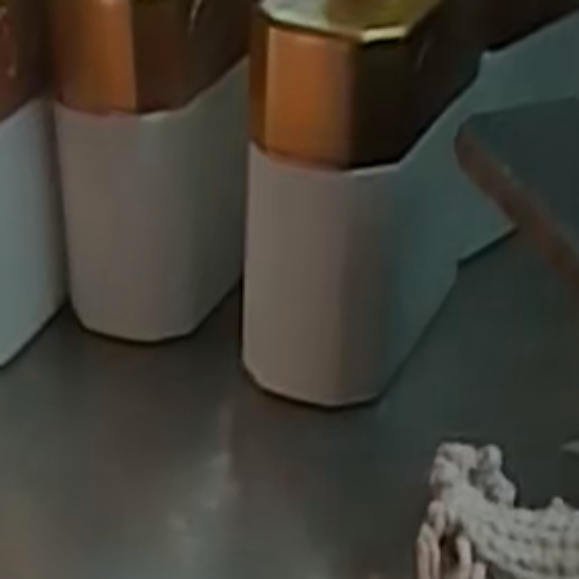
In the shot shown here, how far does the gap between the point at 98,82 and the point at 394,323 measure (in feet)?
0.517

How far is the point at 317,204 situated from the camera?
1.415ft

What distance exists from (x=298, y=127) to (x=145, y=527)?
13.8 cm

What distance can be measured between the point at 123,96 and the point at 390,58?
9.6 cm

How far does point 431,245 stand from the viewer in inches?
18.15

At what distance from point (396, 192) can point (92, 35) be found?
102mm

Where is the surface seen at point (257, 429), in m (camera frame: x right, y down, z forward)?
(-0.010, 0.046, 0.451)

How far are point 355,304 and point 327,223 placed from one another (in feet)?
0.235

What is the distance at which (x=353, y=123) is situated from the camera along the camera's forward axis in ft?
1.414

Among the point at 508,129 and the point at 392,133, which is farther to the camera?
the point at 392,133

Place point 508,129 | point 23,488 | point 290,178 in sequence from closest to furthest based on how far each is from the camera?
point 508,129
point 290,178
point 23,488

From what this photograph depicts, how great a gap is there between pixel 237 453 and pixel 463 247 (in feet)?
0.341

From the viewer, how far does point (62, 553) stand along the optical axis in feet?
1.533

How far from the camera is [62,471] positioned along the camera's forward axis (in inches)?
18.24

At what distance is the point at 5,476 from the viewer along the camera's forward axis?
1.531 feet

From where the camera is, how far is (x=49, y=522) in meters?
0.462

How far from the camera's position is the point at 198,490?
438 millimetres

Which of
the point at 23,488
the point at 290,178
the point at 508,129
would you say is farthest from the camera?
the point at 23,488

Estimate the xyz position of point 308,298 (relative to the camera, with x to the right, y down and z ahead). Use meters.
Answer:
(0.007, 0.004, 0.511)

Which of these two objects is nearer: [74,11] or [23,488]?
[74,11]

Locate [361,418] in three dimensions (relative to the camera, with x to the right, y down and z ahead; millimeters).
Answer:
(23, 41, 433)

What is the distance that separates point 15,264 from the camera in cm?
44.7
